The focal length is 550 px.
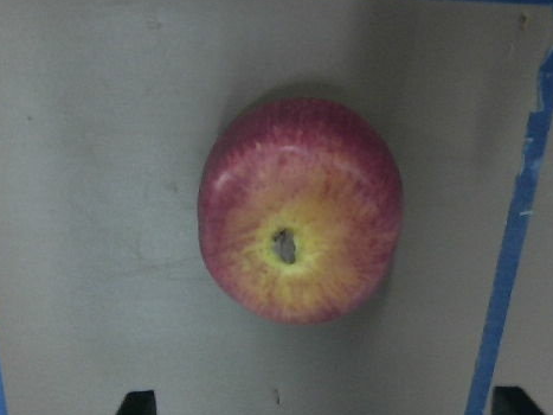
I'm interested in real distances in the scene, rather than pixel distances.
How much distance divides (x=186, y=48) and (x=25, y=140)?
0.076 metres

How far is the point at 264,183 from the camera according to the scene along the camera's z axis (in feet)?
0.564

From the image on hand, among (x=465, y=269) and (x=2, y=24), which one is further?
(x=465, y=269)

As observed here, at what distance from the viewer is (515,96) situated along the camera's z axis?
0.728 feet

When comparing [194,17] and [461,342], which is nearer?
[194,17]

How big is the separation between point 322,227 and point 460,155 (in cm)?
8.8

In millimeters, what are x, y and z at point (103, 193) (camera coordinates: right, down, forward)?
(-73, -6, 232)

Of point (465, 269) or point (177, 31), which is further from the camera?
point (465, 269)

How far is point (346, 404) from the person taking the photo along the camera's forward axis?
279 millimetres

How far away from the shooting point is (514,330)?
265 mm

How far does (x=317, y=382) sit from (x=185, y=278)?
0.086 metres

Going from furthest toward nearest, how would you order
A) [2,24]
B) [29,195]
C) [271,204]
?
1. [29,195]
2. [2,24]
3. [271,204]

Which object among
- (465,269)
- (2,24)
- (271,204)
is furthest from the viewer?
(465,269)

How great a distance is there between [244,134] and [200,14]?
5.8 centimetres

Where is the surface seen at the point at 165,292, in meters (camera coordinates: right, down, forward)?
(-0.051, 0.039, 0.251)

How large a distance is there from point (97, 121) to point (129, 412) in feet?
0.415

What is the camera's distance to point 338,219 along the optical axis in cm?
17.4

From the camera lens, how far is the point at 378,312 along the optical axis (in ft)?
0.850

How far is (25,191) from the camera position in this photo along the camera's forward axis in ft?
0.757

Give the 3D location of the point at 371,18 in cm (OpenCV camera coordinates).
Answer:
(3.6, -7.2, 20.9)

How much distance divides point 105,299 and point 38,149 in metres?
0.073

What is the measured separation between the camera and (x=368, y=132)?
198mm

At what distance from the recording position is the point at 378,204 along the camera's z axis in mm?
174
